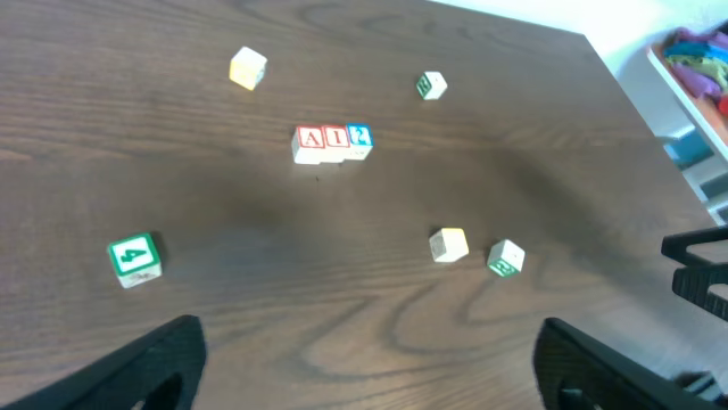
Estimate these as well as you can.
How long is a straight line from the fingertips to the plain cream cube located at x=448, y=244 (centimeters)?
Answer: 32.8
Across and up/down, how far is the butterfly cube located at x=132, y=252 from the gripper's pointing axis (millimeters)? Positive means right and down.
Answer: [-183, 87]
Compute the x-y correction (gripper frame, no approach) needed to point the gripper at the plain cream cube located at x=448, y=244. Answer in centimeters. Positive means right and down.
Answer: [9.1, 14.7]
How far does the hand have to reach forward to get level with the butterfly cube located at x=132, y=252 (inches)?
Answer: 6.7
